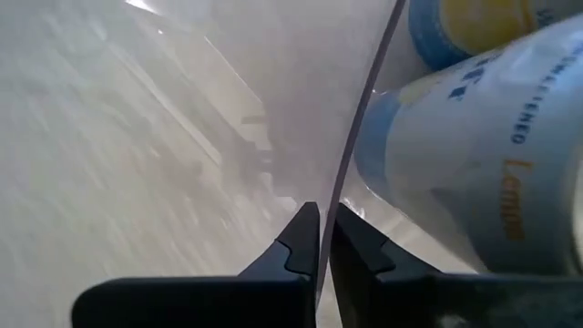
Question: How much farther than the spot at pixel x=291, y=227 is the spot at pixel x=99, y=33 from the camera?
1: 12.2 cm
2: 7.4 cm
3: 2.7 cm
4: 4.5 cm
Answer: 2

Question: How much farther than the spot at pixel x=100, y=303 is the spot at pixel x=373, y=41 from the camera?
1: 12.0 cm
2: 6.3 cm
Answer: 1

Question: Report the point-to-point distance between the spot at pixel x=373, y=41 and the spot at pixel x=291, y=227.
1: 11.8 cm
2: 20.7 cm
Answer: 1

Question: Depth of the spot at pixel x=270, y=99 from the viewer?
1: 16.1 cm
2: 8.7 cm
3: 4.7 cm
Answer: 1

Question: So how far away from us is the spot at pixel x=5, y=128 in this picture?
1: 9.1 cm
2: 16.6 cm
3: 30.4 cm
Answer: 2

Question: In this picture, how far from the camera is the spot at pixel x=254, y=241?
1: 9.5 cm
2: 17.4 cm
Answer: 2

